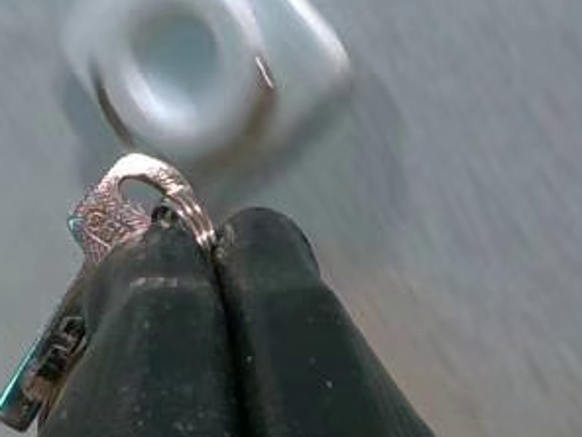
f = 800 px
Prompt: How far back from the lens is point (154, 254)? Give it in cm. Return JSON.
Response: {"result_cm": 9.3}

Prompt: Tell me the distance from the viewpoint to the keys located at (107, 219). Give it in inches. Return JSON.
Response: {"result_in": 4.7}

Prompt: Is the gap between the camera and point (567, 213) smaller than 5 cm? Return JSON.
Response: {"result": false}

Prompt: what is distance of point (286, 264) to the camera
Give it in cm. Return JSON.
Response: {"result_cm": 10.0}

